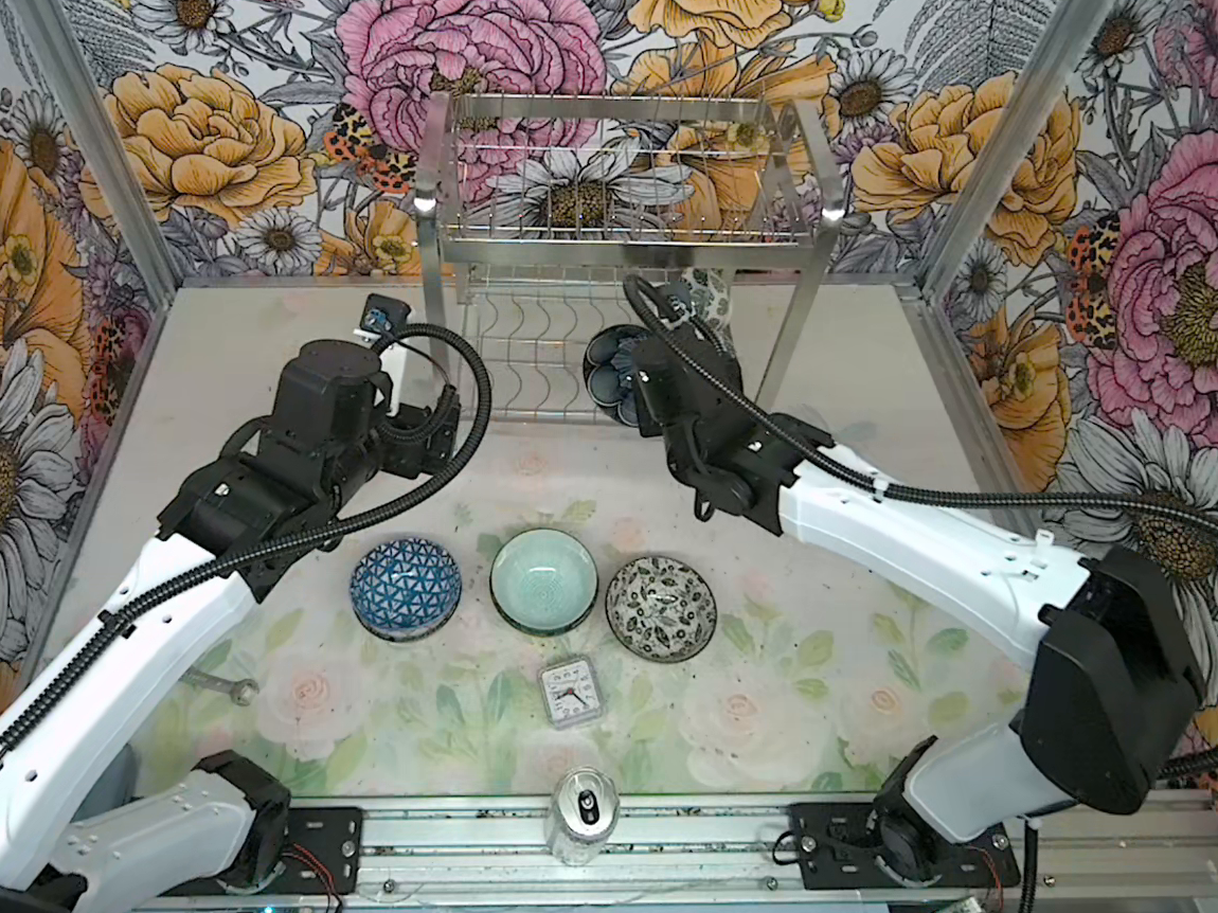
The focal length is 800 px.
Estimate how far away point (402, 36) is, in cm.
96.7
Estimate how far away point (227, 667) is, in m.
0.860
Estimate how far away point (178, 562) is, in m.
0.475
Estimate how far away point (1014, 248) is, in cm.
109.2
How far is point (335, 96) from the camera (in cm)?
102.9
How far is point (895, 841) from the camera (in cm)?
67.2
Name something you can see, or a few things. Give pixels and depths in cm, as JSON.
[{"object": "small white square clock", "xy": [572, 694], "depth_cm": 82.6}, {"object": "silver can", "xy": [586, 802], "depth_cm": 65.5}]
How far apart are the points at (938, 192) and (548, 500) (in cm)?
72.4
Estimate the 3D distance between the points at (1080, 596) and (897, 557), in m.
0.100
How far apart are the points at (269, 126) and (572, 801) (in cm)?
85.8
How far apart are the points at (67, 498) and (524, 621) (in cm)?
60.0
